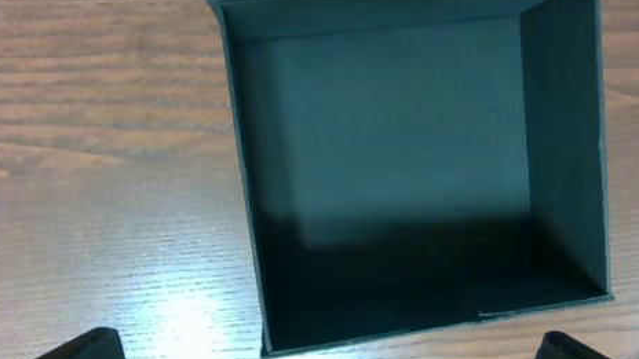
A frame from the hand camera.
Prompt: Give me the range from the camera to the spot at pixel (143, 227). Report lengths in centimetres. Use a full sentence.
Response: The spot at pixel (143, 227) appears at a camera distance of 29.7 centimetres.

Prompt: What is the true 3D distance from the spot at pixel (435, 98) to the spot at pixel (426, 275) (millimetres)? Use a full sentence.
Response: The segment joining the spot at pixel (435, 98) and the spot at pixel (426, 275) has a length of 124 millimetres.

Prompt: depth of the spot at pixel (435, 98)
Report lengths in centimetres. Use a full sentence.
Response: The spot at pixel (435, 98) appears at a camera distance of 30.4 centimetres.

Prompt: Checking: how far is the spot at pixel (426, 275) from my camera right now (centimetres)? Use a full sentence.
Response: Seen from the camera, the spot at pixel (426, 275) lies at a depth of 31.5 centimetres.

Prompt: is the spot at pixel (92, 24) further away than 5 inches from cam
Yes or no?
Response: yes

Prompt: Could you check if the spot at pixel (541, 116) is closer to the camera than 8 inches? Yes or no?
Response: no

